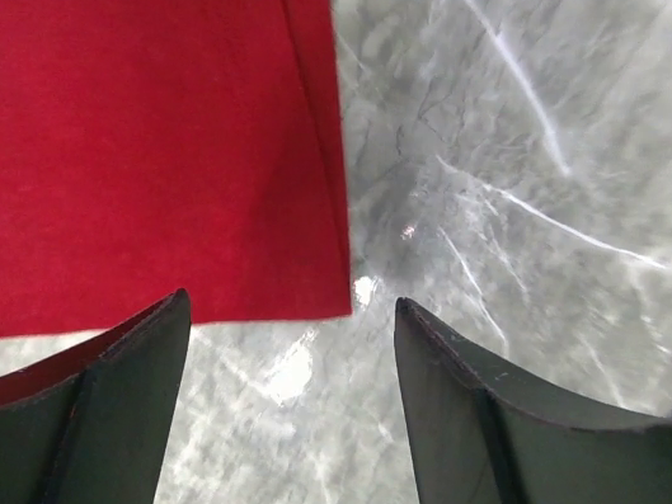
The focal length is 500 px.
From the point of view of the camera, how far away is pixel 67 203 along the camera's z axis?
0.596 ft

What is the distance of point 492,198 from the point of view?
0.19 meters

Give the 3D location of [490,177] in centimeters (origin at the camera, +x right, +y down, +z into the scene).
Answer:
(5.7, -2.8, 18.5)

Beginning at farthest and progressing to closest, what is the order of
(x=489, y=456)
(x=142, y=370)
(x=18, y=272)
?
(x=18, y=272), (x=142, y=370), (x=489, y=456)

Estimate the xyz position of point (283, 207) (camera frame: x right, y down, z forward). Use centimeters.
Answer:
(-2.0, -1.7, 18.6)

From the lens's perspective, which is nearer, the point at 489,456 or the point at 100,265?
the point at 489,456

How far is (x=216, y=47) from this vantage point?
16.7 centimetres

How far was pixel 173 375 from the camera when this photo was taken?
0.13 meters

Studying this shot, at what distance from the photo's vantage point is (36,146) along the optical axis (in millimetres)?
174

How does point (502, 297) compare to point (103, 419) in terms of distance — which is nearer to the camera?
point (103, 419)

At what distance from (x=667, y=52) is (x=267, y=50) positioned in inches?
5.37

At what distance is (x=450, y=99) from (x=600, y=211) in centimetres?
7.1

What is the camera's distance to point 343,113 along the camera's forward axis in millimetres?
177

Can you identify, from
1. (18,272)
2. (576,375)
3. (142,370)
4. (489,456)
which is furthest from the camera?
(576,375)

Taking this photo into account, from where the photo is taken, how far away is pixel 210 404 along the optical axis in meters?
0.21

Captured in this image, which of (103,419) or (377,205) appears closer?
(103,419)

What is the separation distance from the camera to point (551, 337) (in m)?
0.21

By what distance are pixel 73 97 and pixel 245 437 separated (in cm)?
15.4

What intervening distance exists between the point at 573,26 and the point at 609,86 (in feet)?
0.08

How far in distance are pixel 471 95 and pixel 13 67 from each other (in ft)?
0.53

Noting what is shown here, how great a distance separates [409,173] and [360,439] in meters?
0.12

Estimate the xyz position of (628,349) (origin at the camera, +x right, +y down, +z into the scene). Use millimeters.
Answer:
(119, 40, 208)

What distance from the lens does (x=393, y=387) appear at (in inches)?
8.32
